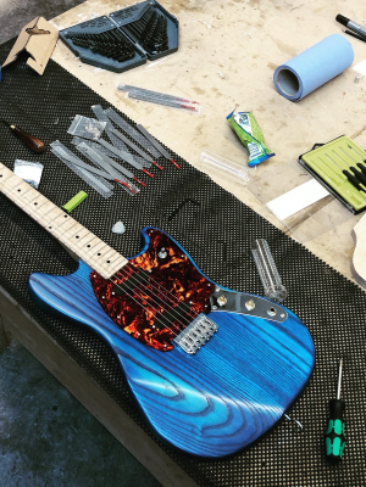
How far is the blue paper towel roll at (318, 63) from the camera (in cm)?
170.3
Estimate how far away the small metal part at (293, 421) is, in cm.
111.9
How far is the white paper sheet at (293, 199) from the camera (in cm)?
150.9
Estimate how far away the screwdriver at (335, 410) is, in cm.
109.4
